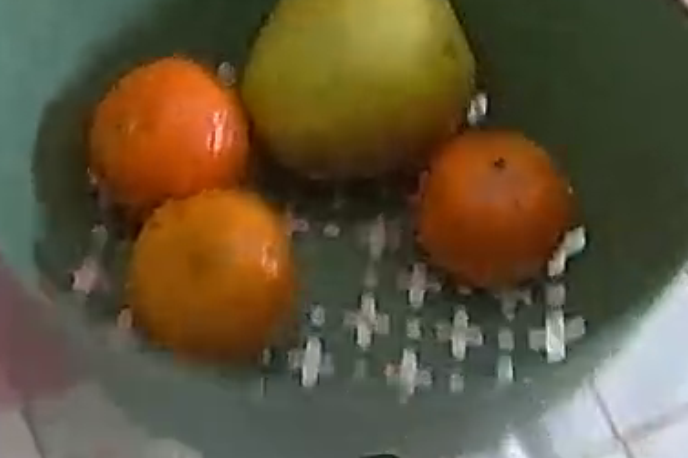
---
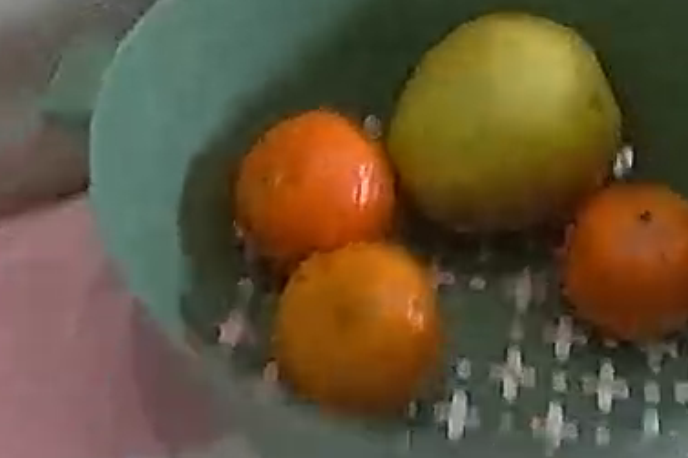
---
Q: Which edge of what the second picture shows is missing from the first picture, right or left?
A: Left
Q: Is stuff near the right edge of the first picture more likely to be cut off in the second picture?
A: Yes
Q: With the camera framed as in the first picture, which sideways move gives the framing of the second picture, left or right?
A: Left
